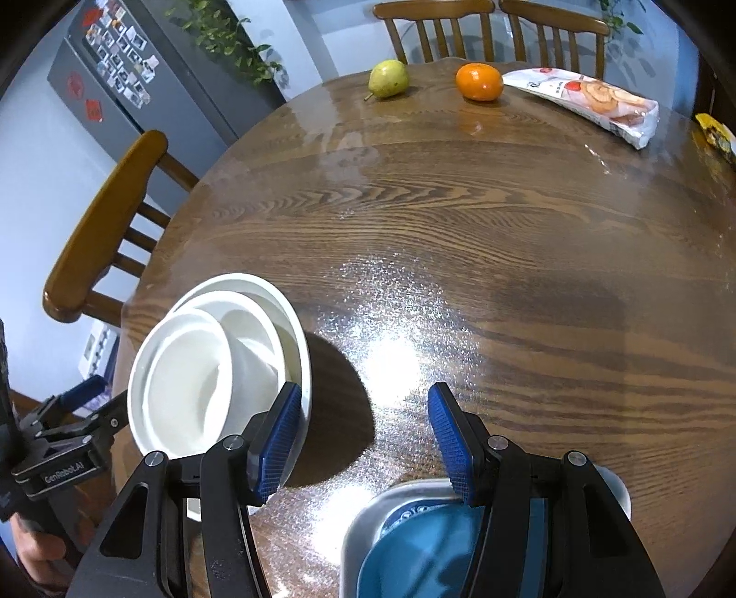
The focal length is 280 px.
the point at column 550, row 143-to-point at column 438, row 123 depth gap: 2.1 inches
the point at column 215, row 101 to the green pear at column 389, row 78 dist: 36.8 inches
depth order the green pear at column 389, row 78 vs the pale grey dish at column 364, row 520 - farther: the green pear
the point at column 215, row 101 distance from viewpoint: 29.7 inches
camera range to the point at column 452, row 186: 8.3 inches
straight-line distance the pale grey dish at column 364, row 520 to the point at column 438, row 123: 13.9 inches
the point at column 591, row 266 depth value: 5.8 inches
